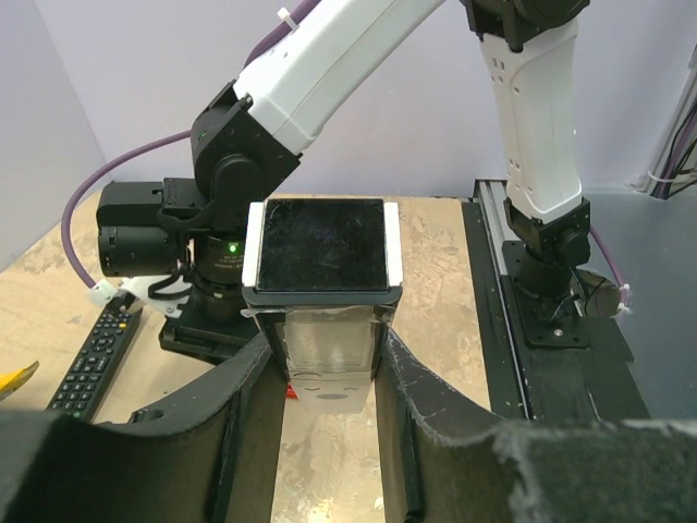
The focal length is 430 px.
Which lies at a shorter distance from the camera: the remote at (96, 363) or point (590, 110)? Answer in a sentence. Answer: When the remote at (96, 363) and point (590, 110) are compared by distance to the camera, the closer is the remote at (96, 363).
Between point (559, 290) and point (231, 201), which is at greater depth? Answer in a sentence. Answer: In this photo, of point (559, 290) and point (231, 201), the more distant one is point (559, 290).
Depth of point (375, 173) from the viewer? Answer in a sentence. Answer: Seen from the camera, point (375, 173) lies at a depth of 0.798 m.
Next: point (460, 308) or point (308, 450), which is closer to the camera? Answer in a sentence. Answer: Of point (460, 308) and point (308, 450), nearest the camera position is point (308, 450).
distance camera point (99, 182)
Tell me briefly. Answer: Point (99, 182) lies at roughly 0.844 m from the camera.
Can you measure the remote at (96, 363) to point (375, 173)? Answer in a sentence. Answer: A straight line from the remote at (96, 363) to point (375, 173) would be 0.541 m long.
